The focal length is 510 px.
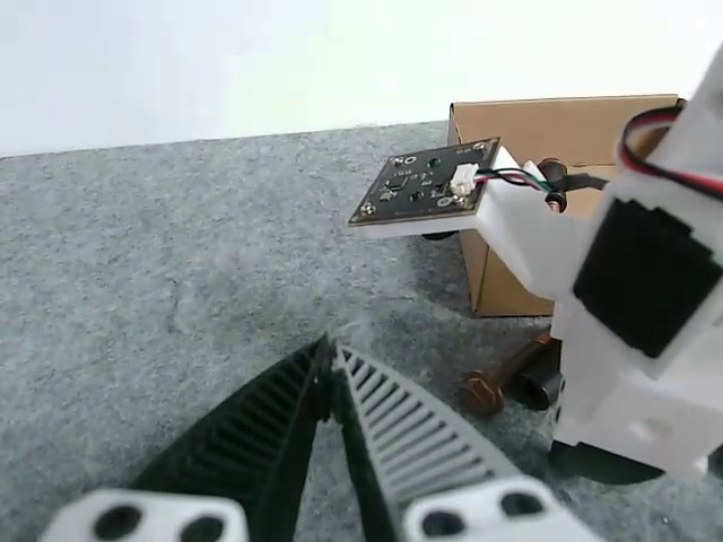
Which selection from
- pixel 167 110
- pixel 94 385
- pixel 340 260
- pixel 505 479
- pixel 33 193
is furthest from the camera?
pixel 167 110

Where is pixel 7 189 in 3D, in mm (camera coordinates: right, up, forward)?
(-271, 62, 389)

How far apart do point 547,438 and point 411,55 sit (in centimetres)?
30.7

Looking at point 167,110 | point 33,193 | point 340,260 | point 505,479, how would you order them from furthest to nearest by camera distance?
1. point 167,110
2. point 33,193
3. point 340,260
4. point 505,479

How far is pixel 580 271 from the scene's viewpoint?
0.499 ft

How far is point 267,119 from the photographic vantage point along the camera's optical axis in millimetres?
426

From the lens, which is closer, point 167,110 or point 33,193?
point 33,193

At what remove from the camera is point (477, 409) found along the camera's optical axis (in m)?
0.218

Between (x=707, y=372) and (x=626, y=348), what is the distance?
1.9 cm

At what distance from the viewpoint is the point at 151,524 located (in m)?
0.069

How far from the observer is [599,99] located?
0.336 meters

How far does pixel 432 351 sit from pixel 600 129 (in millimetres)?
213

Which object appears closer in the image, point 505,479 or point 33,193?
point 505,479

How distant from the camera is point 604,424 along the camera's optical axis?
153 mm

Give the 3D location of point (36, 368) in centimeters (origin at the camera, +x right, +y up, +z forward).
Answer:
(-16.2, -4.9, 25.4)

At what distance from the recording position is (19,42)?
37.5 centimetres

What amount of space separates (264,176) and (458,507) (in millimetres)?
337

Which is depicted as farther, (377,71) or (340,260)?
(377,71)

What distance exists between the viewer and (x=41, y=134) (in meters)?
0.423

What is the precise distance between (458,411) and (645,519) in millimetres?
77

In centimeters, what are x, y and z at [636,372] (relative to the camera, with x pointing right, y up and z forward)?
(7.4, -2.7, 13.8)

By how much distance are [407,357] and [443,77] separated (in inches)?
10.38

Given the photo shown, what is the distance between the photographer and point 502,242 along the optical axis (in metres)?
0.163
